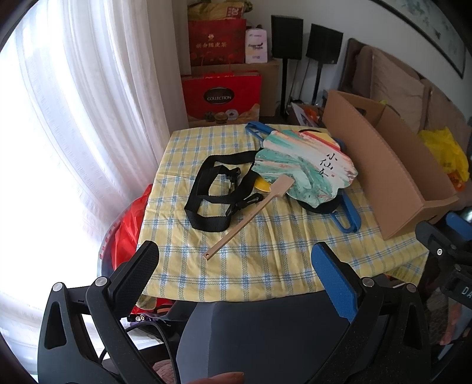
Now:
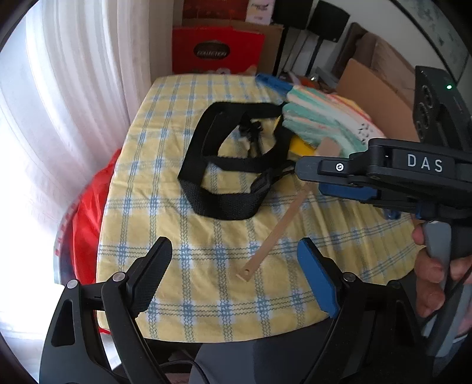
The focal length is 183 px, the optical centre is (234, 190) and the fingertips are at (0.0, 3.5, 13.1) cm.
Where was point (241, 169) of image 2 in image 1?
[221, 202]
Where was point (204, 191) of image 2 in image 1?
[198, 216]
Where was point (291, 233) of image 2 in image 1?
[248, 240]
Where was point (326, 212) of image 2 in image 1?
[277, 228]
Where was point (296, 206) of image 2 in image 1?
[243, 223]
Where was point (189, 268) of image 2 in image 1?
[186, 257]
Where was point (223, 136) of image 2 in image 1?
[210, 182]
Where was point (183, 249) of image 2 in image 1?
[184, 246]
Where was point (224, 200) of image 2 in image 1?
[208, 220]
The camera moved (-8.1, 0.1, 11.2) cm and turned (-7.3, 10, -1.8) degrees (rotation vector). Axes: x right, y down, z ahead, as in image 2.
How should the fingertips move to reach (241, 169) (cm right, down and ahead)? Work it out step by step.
In image 1: (221, 202)
Lens distortion: small
With the camera's turn undone = (221, 202) rotated by (7.3, -10, 1.8) degrees = (188, 178)
Shift in x = 188 - 241 = -53 px
Pixels from centre = 188 - 234 = -46 px
Depth = (focal length * move right - pixels from centre * move ahead) / shift = (183 * (-8.1) - (-46) * 11.2) / (-53) = (-1482.3 - (-515.2)) / (-53) = -967.1 / (-53) = 18.2 cm
Right of the camera = (x - centre x) * depth / focal length = (241 - 234) * 18.2 / 183 = 0.7 cm
Down from the camera = (y - centre y) * depth / focal length = (169 - 190) * 18.2 / 183 = -2.1 cm
From the fingertips = (right, down, depth) - fingertips = (0.7, -2.1, 18.2) - (0.0, 3.5, 13.1) = (0.7, -5.6, 5.1) cm
If I closed now, would that point be between the fingertips? no
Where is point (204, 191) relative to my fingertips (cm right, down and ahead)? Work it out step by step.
In image 1: (198, 216)
Lens distortion: small
With the camera's turn undone = (198, 216) rotated by (7.3, -10, 1.8) degrees = (163, 191)
Shift in x = 163 - 204 = -41 px
Pixels from centre = 163 - 234 = -71 px
Depth = (focal length * move right - pixels from centre * move ahead) / shift = (183 * (-8.1) - (-71) * 11.2) / (-41) = (-1482.3 - (-795.2)) / (-41) = -687.1 / (-41) = 16.8 cm
Right of the camera = (x - centre x) * depth / focal length = (204 - 234) * 16.8 / 183 = -2.8 cm
Down from the camera = (y - centre y) * depth / focal length = (191 - 190) * 16.8 / 183 = 0.1 cm
From the fingertips = (right, down, depth) - fingertips = (-2.8, 0.1, 16.8) - (0.0, 3.5, 13.1) = (-2.8, -3.4, 3.7) cm
If I closed now, would that point be between the fingertips? no
